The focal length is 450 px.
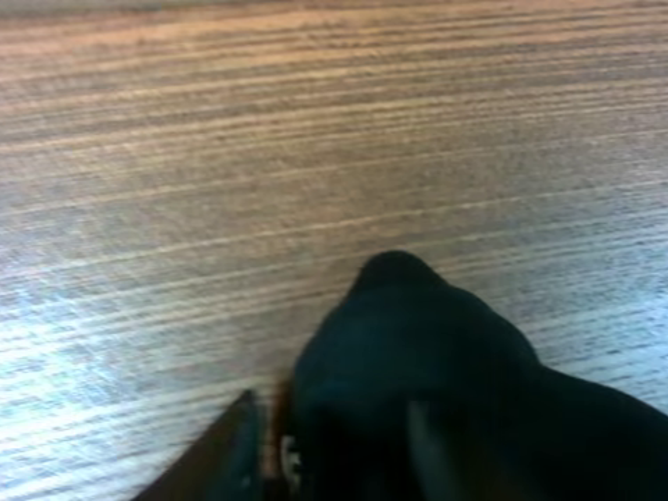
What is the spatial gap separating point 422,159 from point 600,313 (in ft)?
0.211

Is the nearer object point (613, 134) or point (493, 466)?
point (493, 466)

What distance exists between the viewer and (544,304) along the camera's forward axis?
12.0cm

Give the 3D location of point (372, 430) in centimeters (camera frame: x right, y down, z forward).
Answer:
(0.8, 3.9, 9.6)

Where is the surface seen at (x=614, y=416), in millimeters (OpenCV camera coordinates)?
(65, 39, 103)

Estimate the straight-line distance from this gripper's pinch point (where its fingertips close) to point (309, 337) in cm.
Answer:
2.2

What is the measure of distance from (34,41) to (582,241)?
0.513 feet

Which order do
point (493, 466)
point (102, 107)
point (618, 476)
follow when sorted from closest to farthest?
point (493, 466)
point (618, 476)
point (102, 107)

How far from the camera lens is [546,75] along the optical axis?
0.429 feet

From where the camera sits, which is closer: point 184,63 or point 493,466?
point 493,466

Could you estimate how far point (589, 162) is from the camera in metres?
0.128

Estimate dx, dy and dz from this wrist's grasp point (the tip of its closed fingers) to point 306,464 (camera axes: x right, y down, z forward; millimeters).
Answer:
(-6, 13, 4)

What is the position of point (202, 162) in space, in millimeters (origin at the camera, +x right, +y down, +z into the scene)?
(-34, -23, 117)

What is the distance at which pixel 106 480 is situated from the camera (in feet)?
0.339

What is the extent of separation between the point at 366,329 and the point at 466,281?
0.111 ft

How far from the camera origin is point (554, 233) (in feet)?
0.406

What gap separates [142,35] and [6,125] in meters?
0.041

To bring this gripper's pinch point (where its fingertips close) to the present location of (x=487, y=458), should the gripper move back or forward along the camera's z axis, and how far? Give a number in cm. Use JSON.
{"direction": "back", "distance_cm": 3.1}

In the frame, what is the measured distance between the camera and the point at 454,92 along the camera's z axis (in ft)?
0.417

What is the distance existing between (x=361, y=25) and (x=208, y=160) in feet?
0.190

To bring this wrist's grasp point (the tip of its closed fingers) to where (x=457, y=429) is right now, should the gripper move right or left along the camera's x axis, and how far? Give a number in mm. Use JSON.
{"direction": "right", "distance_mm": 20}

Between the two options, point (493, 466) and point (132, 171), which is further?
point (132, 171)

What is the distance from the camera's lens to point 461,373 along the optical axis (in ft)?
0.325

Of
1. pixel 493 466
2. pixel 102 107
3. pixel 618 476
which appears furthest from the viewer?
pixel 102 107

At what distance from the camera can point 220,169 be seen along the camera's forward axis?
117 millimetres

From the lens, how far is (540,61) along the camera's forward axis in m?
0.131
